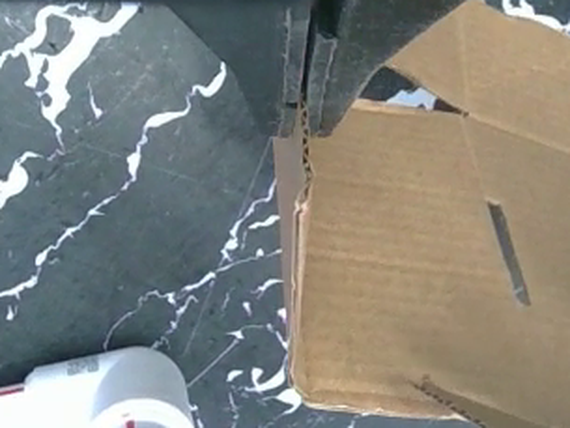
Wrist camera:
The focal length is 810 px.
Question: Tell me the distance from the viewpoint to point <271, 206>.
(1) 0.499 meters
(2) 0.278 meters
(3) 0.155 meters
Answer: (2)

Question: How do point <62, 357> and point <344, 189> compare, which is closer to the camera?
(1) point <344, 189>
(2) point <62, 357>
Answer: (1)

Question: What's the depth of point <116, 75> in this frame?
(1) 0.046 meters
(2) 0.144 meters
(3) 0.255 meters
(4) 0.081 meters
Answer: (3)

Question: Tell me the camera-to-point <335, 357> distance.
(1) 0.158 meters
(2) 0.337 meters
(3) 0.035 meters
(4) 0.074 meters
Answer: (1)

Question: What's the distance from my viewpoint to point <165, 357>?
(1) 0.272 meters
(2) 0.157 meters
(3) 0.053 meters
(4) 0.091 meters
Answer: (1)

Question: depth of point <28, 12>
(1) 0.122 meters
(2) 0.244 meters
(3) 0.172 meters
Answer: (2)

